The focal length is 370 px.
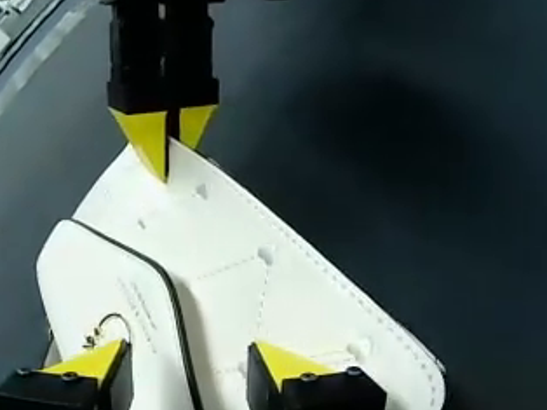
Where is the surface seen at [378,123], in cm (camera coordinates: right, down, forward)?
(6.4, -4.8, 20.9)

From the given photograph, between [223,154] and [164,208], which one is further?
[223,154]

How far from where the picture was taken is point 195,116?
18.2cm

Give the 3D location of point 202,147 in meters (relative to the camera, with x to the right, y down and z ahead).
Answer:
(-0.050, -0.042, 0.262)

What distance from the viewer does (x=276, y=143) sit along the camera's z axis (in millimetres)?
235

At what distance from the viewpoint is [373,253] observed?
0.177m

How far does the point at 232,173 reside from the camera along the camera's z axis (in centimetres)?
24.0

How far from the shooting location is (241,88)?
27.6 centimetres

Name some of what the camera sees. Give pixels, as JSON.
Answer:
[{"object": "bag", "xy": [239, 287]}]

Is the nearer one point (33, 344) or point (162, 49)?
point (162, 49)

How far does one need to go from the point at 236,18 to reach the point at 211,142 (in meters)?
0.155

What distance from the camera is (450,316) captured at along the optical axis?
5.82 inches

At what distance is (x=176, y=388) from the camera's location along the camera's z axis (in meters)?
0.135

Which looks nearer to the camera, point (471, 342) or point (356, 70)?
point (471, 342)

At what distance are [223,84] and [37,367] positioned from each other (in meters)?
0.278

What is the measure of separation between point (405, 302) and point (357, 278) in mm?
27

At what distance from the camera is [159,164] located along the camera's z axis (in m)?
0.180

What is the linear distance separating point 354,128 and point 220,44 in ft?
0.571
